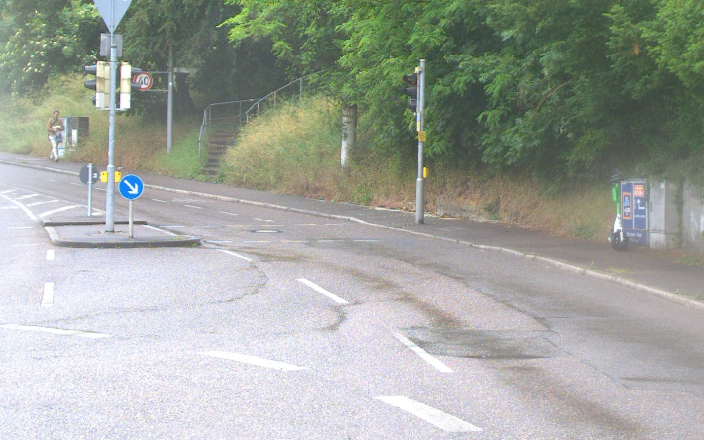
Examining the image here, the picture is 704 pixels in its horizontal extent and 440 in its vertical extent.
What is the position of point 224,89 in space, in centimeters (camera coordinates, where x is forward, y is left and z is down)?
(5967, 456, -464)

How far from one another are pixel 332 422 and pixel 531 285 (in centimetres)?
1109

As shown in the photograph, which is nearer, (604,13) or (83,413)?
(83,413)

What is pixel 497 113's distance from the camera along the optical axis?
34.7m

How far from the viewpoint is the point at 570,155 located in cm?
3242

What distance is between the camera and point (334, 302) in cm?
1879

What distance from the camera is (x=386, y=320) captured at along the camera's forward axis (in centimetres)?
1684

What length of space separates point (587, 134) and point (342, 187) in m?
11.2

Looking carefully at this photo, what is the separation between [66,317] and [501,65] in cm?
1599

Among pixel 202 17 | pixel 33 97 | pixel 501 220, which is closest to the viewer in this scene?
pixel 501 220

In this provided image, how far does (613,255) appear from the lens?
83.7 ft

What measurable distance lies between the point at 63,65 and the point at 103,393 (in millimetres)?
57880

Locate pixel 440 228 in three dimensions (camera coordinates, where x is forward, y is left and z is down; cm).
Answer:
(3258, -174, 17)

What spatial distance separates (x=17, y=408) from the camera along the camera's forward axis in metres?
11.2

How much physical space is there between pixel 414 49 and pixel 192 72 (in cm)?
1974

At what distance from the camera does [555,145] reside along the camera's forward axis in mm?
32834

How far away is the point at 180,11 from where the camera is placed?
168 feet

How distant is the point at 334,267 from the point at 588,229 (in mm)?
7729

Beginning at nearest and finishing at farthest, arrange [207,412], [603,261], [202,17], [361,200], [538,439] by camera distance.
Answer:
[538,439] < [207,412] < [603,261] < [361,200] < [202,17]

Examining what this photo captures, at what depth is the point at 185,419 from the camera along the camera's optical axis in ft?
35.1

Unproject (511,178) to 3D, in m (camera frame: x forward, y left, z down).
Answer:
(35.41, -3.39, -0.88)

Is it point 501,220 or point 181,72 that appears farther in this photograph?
point 181,72

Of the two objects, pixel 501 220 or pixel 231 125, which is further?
pixel 231 125
